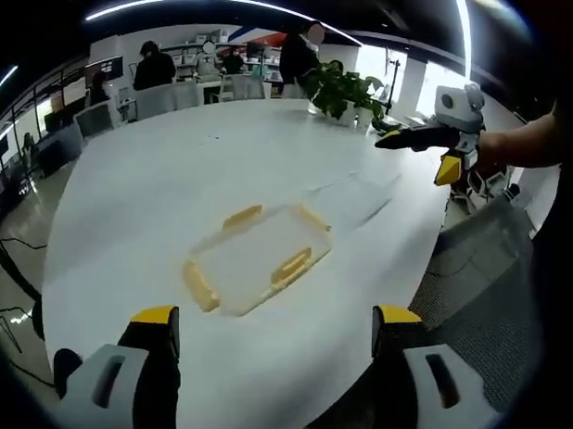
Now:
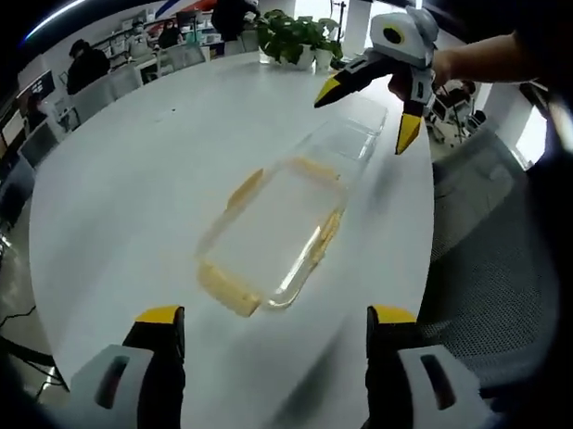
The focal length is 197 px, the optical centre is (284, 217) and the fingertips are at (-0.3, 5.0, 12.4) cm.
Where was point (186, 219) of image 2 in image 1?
[192, 227]
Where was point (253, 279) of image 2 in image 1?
[223, 286]
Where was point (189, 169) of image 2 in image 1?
[211, 189]
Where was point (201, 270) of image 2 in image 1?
[187, 266]
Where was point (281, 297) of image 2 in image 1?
[238, 306]
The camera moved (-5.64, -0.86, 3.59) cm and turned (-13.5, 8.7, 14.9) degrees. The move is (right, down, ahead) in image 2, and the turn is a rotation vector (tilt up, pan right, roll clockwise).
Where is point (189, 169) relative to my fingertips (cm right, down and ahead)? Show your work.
Match in image 1: (211, 189)
Lens distortion: too large to triangulate
Depth ≈ 25.6 cm
Right of the camera ≈ -13.8 cm
Down from the camera ≈ -7.0 cm
From the fingertips = (right, down, depth) − fingertips = (-13.8, -7.0, 25.6) − (-0.3, 5.0, 12.4) = (-13.5, -12.0, 13.2) cm
Between the fingers? no
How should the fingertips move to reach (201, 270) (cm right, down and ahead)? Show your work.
Match in image 1: (187, 266)
Lens distortion: too large to triangulate
Depth ≈ 17.4 cm
Right of the camera ≈ -8.1 cm
Down from the camera ≈ 5.1 cm
From the fingertips = (right, down, depth) − fingertips = (-8.1, 5.1, 17.4) − (-0.3, 5.0, 12.4) = (-7.8, 0.1, 5.0) cm
Between the fingers? no
